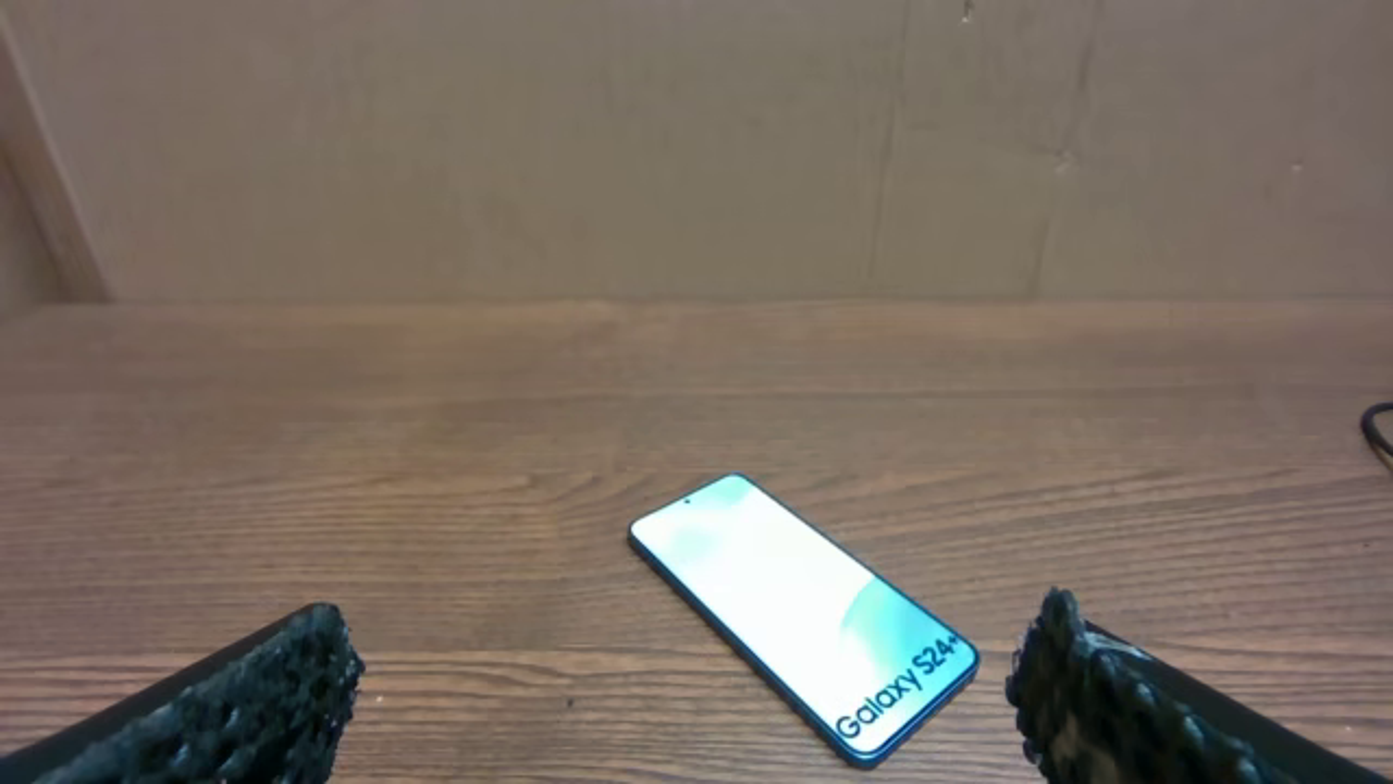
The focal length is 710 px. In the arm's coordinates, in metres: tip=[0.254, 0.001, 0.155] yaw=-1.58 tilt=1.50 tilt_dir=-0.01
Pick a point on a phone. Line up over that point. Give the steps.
Phone: at (854, 652)
Where the gripper would land: below the picture
Error right in the picture ≈ 0.066 m
Error up in the picture ≈ 0.130 m
Picture right, in the arm's axes = (cos(yaw), sin(yaw)) = (cos(-1.58), sin(-1.58)) = (-0.009, -1.000)
Picture up, in the arm's axes = (-sin(yaw), cos(yaw)) = (1.000, -0.009)
Move = error right · picture right + error up · picture up = 0.066 · (-0.009, -1.000) + 0.130 · (1.000, -0.009) = (0.129, -0.067) m
New position = tip + move = (0.254, 0.001) + (0.129, -0.067) = (0.383, -0.066) m
Length of the move = √(0.129² + (-0.067)²) = 0.145 m
Already lined up (within 0.02 m)? 0.145 ≥ 0.02, so no
